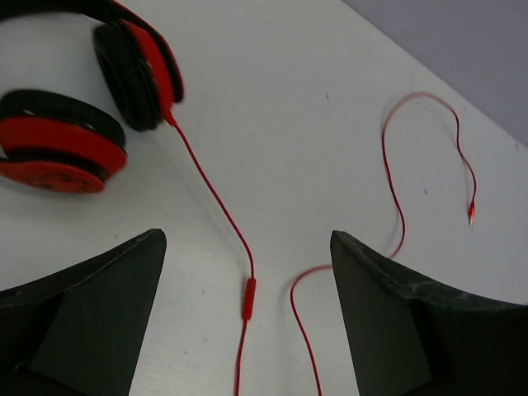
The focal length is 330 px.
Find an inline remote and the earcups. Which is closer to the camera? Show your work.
Inline remote: at (248, 298), depth ≈ 32.4 cm
Earcups: at (135, 76), depth ≈ 24.4 cm
Compare the depths: 24.4 < 32.4
Answer: earcups
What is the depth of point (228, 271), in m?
0.327
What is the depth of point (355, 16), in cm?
48.4
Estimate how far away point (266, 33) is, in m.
0.406
